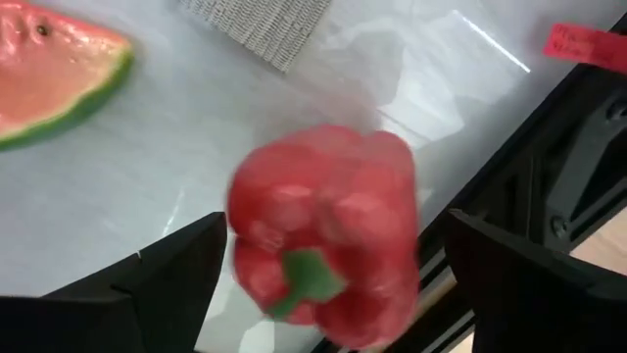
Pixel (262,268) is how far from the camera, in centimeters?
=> 10.7 cm.
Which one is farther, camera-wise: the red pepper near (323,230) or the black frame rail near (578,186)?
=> The black frame rail.
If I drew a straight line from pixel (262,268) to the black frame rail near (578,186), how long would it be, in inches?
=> 5.8 in.
